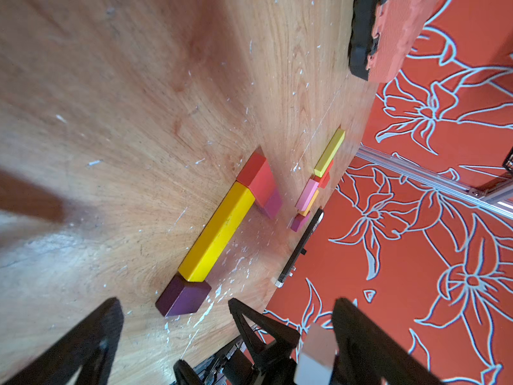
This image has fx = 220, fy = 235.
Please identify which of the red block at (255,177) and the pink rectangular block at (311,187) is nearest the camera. The red block is the nearer one.
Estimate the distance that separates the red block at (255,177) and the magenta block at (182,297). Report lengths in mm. They're about 116 millimetres apart.
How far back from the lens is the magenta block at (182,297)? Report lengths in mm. About 186 millimetres from the camera.
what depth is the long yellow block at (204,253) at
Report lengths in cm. The long yellow block at (204,253) sits about 18.5 centimetres away.
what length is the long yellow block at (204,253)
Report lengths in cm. 9.0 centimetres.
